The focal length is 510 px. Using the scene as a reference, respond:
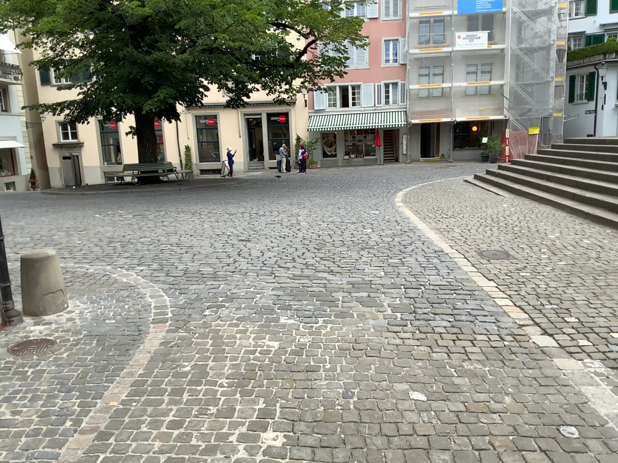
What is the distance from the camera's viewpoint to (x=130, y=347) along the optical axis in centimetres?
339

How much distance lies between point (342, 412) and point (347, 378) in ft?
1.24

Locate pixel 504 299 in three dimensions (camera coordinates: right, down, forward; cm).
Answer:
(172, 58, 440)

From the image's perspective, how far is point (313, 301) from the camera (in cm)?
438

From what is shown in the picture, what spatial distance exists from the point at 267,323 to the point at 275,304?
17.9 inches

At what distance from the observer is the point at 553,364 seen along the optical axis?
315 centimetres

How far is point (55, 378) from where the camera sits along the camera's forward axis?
293 centimetres

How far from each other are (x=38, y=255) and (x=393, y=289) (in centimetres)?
298

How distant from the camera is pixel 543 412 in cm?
260

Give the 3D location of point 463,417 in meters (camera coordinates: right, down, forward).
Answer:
(0.80, 0.93, 2.56)

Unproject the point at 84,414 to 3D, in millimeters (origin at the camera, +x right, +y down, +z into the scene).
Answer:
(-1097, 917, 2566)

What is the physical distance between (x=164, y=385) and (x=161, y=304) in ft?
4.71

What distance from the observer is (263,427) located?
2.48 m

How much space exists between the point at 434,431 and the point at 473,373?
73 cm

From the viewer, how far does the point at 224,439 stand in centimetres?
238

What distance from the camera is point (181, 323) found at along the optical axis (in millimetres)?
3820

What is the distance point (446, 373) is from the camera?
120 inches
